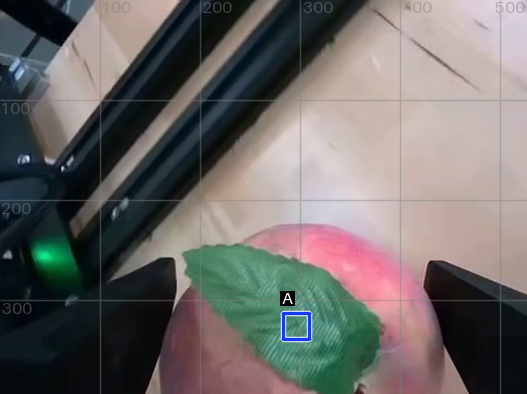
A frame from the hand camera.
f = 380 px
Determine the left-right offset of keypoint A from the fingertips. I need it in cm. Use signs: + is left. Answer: 0.6
